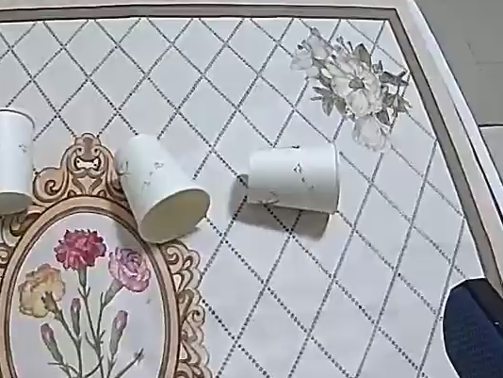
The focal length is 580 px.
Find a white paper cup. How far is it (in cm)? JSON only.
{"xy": [166, 205], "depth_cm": 51.5}
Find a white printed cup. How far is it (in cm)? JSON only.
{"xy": [301, 180], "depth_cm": 54.4}
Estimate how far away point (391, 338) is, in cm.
50.4
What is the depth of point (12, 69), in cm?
68.0
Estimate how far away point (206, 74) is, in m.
0.695
